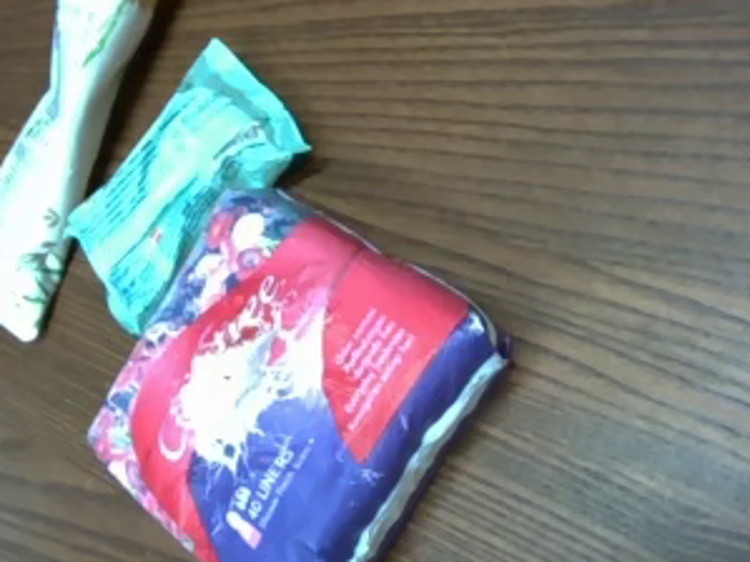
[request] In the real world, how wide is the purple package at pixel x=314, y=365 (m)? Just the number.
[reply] 0.12
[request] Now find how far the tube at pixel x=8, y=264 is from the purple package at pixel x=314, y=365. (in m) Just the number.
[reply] 0.22
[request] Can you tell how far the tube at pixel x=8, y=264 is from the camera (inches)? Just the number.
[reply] 17
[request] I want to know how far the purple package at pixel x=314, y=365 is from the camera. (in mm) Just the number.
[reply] 284
